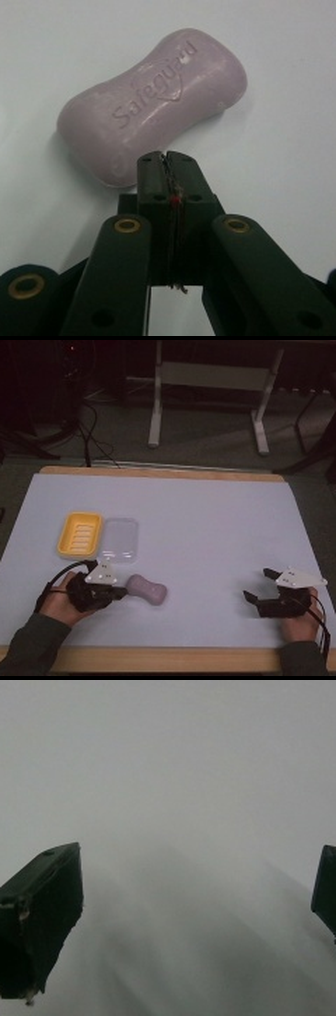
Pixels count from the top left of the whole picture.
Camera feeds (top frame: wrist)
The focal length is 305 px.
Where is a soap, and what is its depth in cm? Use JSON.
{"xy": [154, 105], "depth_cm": 13.0}
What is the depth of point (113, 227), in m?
0.07
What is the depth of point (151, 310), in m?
0.13
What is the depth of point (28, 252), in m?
0.14
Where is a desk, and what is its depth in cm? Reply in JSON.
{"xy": [301, 126], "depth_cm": 16.4}
